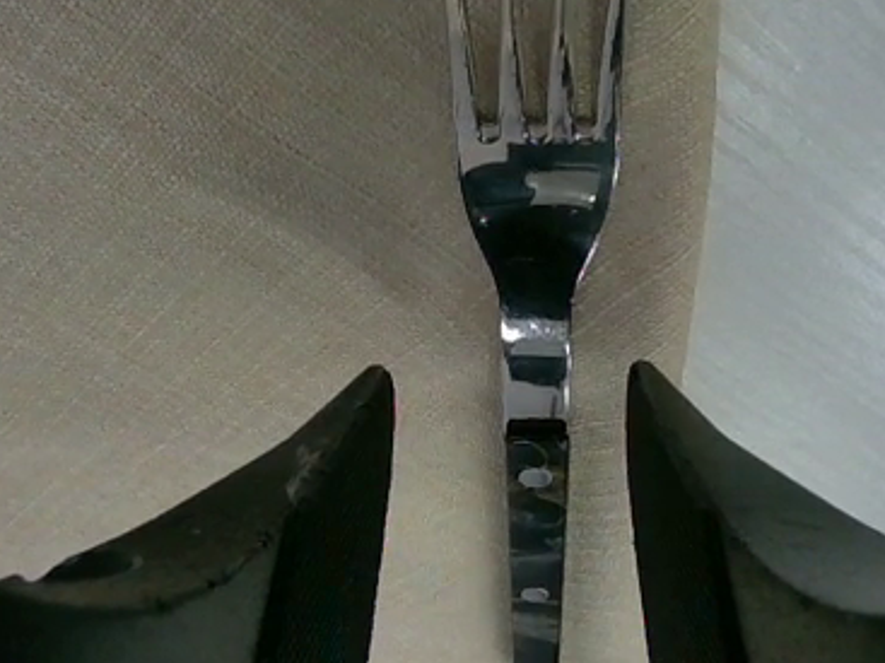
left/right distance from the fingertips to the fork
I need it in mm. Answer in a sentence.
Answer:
It's 5 millimetres to the right.
